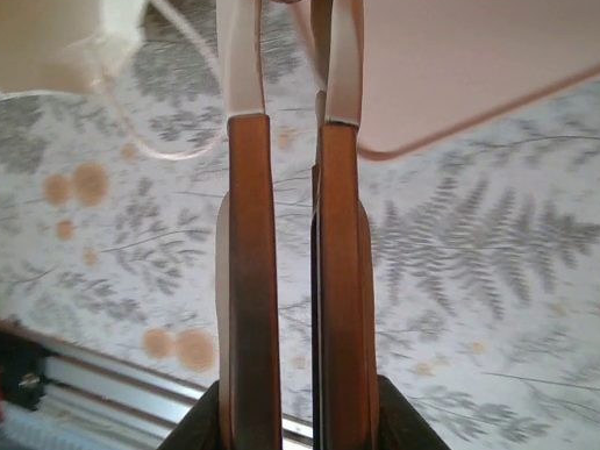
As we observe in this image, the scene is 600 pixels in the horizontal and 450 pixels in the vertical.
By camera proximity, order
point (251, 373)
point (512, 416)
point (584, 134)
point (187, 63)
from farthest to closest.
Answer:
point (187, 63) > point (512, 416) > point (584, 134) > point (251, 373)

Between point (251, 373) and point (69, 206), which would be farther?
point (69, 206)

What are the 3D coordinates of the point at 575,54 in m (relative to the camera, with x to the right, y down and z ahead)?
(0.171, -0.106, 0.288)

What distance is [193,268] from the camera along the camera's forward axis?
0.39 metres

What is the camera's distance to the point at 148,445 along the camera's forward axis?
0.41 metres

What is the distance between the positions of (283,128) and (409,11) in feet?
0.39

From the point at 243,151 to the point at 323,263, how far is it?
2.3 centimetres

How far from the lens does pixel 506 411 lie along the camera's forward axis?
0.32 metres

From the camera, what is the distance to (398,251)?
33.3 centimetres

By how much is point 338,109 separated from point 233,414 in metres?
0.05

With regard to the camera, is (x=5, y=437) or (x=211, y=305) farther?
(x=5, y=437)

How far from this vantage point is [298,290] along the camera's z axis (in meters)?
0.36

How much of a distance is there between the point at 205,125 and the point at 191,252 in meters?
0.11

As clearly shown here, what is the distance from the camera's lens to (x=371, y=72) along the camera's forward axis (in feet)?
1.07

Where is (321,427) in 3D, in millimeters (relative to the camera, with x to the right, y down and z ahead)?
(3, 32, 70)

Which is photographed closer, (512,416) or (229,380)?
(229,380)

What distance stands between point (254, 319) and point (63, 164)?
41.8 cm

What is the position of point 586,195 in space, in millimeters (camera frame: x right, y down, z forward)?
(184, -18, 294)

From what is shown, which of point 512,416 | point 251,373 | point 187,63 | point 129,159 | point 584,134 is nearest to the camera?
point 251,373

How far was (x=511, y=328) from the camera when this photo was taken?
31.3 cm

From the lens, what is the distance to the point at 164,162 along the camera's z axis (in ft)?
1.27

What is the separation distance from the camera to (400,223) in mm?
331

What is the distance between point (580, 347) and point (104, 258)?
0.39 m
